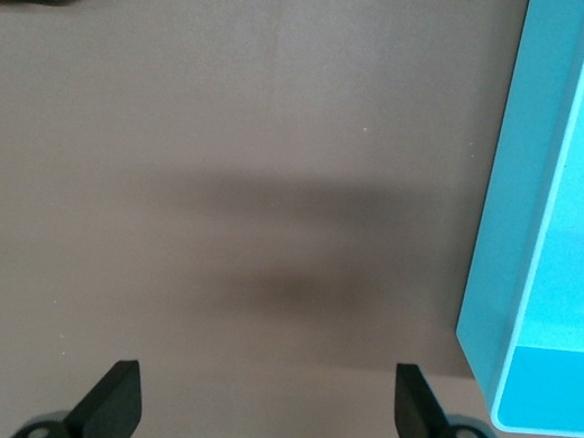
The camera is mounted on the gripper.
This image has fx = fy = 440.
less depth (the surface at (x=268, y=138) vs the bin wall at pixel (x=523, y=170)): the bin wall at pixel (x=523, y=170)
